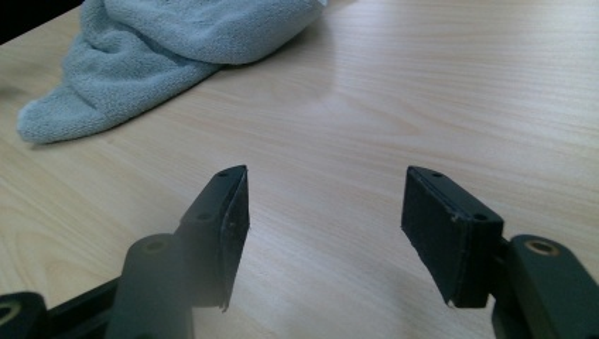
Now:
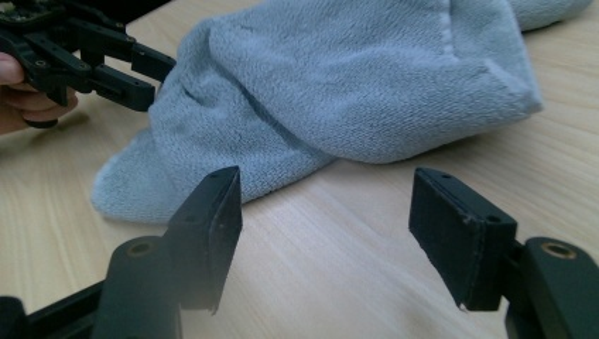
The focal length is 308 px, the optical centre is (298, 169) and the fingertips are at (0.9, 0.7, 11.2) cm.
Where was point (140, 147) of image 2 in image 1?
[57, 93]
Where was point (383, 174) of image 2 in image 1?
[249, 71]
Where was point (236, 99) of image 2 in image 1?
[134, 40]
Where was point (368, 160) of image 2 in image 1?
[236, 61]
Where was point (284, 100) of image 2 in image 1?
[169, 32]
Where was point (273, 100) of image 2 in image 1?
[161, 33]
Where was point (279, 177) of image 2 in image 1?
[175, 85]
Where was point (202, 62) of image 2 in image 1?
[102, 23]
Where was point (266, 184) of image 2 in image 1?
[167, 90]
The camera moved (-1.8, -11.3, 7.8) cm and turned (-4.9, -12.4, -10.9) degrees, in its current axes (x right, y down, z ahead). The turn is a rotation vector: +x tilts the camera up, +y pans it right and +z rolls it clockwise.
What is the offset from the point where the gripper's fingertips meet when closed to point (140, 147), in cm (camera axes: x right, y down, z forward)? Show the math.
In image 1: (57, 93)
Lens distortion: small
Corrected for the turn = (57, 93) rotated by (4.9, 12.4, 10.9) degrees = (163, 41)
Shift in y = 41 - 147 = -106 px
Pixels from centre = 41 - 169 = -128 px
Depth = (focal length · move down - pixels from centre · move ahead) / shift = (308 · (-11.3) - (-128) · 7.8) / (-106) = (-3480.4 - (-998.4)) / (-106) = -2482 / (-106) = 23.4 cm
Right of the camera = (x - centre x) · depth / focal length = (140 - 298) · 23.4 / 308 = -12.0 cm
Down from the camera = (y - centre y) · depth / focal length = (147 - 169) · 23.4 / 308 = -1.7 cm
Offset = (right, down, depth) - fingertips = (-12.0, -1.7, 23.4) - (0.9, 0.7, 11.2) = (-12.9, -2.4, 12.2) cm
Would the fingertips close on that exact spot? no
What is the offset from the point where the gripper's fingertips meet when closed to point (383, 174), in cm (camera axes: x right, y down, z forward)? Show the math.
In image 1: (249, 71)
Lens distortion: small
Corrected for the turn = (249, 71) rotated by (4.9, 12.4, 10.9) degrees = (338, 40)
Shift in y = 40 - 174 = -134 px
Pixels from centre = 40 - 169 = -129 px
Depth = (focal length · move down - pixels from centre · move ahead) / shift = (308 · (-11.3) - (-129) · 7.8) / (-134) = (-3480.4 - (-1006.2)) / (-134) = -2474.2 / (-134) = 18.5 cm
Right of the camera = (x - centre x) · depth / focal length = (383 - 298) · 18.5 / 308 = 5.1 cm
Down from the camera = (y - centre y) · depth / focal length = (174 - 169) · 18.5 / 308 = 0.3 cm
Offset = (right, down, depth) - fingertips = (5.1, 0.3, 18.5) - (0.9, 0.7, 11.2) = (4.2, -0.4, 7.3) cm
Would the fingertips close on that exact spot? no
